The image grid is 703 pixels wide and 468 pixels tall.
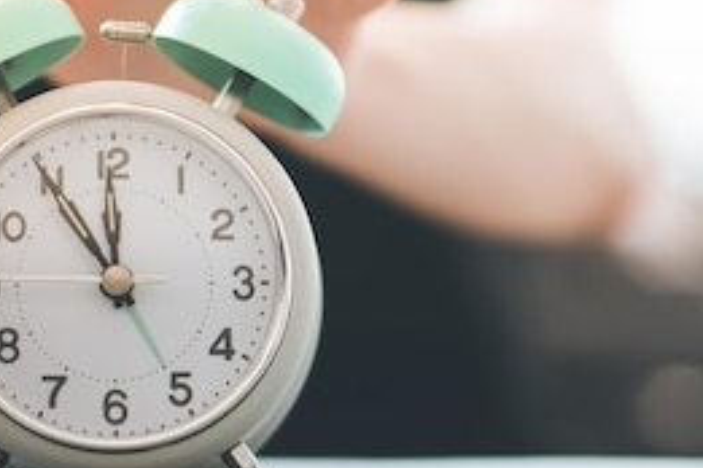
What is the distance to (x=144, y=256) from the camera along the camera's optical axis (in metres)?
0.64

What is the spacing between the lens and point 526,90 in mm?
1357

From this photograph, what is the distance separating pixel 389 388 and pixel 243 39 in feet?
2.90

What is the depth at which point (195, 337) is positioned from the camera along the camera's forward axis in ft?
2.09

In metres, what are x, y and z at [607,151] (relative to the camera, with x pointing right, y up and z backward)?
(0.25, 0.08, -1.57)

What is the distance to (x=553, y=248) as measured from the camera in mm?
2423

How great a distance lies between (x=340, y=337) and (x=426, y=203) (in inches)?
5.9

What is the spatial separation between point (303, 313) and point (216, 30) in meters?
0.11

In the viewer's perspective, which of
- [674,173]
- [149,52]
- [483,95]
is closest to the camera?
[149,52]

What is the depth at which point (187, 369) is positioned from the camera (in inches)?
25.1

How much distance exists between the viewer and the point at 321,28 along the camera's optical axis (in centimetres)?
77

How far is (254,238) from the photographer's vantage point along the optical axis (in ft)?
2.11

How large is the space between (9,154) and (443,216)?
851 mm

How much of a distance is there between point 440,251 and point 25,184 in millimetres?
878

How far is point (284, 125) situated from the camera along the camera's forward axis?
0.68 metres

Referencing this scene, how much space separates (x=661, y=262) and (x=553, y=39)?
3.95 ft

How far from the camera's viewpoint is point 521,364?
5.07 ft

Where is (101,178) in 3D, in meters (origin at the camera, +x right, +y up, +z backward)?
(-0.09, 0.02, -0.64)

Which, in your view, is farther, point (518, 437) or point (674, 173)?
point (674, 173)

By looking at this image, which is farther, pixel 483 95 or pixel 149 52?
pixel 483 95

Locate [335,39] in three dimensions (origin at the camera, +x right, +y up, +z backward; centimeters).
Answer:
(-1, 9, -77)

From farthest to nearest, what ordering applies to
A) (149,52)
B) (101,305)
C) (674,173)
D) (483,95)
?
(674,173) > (483,95) > (149,52) > (101,305)
